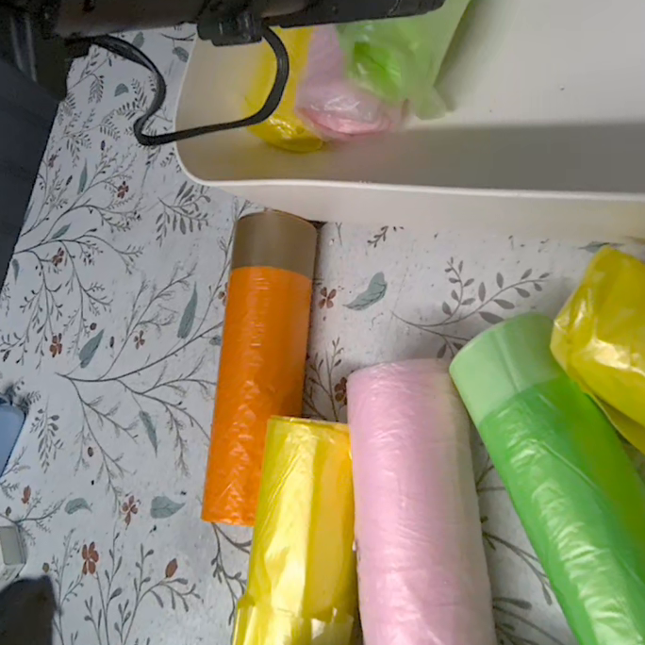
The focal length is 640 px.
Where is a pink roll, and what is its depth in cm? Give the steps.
Pixel: (421, 563)
Edge pixels: (359, 584), (485, 567)
Apparent size = sqrt((485 - 359)**2 + (584 - 567)**2) = 127 px
Real size ~ 4.7 cm
Distance from the camera = focal length * real size / apparent size = 640 * 4.7 / 127 = 23.7 cm
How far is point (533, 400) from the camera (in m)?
0.225
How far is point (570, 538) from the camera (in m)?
0.205
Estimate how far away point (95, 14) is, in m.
0.165
